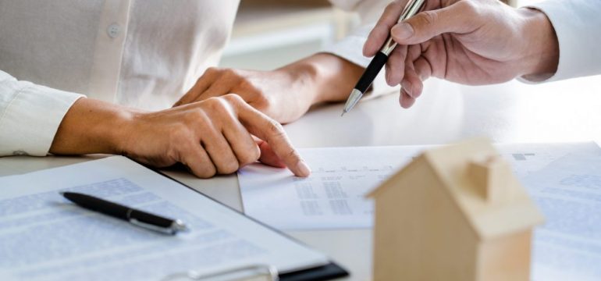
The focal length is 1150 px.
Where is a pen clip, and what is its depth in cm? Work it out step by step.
Position in the image: (154, 227)
Endpoints: (129, 221), (176, 232)
Apparent size = √((176 − 129)² + (232 − 221)²) = 48 px
Physical size ≈ 4.1 cm
Depth = focal length × physical size / apparent size = 1150 × 4.1 / 48 = 98.2 cm
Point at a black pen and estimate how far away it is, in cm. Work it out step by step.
Position in the image: (127, 214)
Endpoints: (62, 193), (186, 229)
Apparent size = √((186 − 62)² + (229 − 193)²) = 129 px
Physical size ≈ 11.1 cm
Depth = focal length × physical size / apparent size = 1150 × 11.1 / 129 = 99.0 cm
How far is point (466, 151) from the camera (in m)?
0.816
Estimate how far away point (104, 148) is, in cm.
122.9
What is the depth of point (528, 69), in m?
1.413
